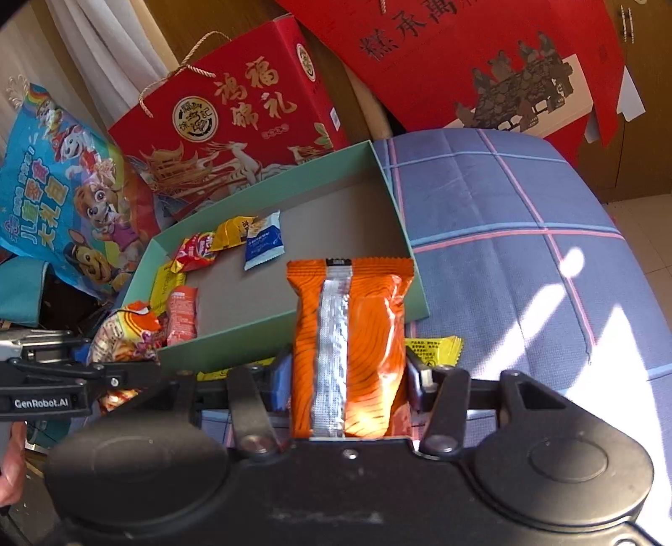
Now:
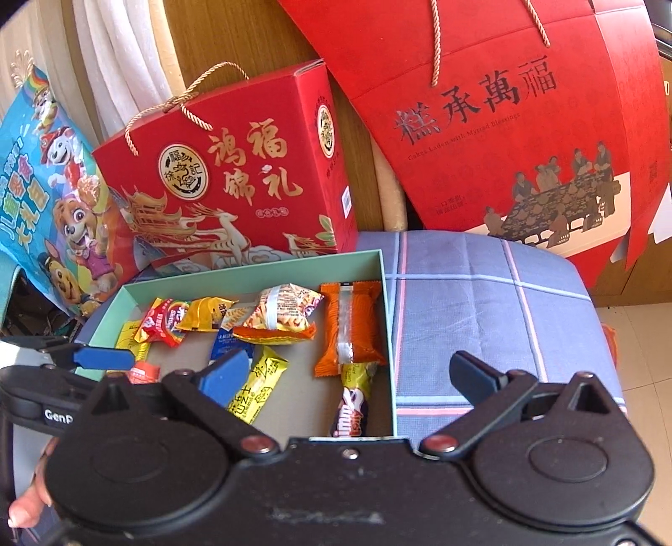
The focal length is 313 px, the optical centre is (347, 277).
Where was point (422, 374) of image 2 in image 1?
[426, 220]
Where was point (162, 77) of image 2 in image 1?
[156, 57]
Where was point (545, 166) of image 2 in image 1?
[496, 60]
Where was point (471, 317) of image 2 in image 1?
[458, 178]
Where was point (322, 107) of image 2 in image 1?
[299, 45]
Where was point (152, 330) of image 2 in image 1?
[186, 257]
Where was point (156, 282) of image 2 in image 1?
[182, 222]
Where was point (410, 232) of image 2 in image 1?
[395, 137]
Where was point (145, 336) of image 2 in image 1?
[180, 266]
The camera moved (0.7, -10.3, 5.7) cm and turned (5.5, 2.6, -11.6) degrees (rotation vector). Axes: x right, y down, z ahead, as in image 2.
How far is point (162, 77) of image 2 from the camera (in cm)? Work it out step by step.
In image 1: (156, 57)
Lens distortion: too large to triangulate
Estimated depth ≈ 32.0 cm
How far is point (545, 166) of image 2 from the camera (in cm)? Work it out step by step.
In image 1: (496, 60)
Lens distortion: too large to triangulate
Estimated depth ≈ 34.5 cm
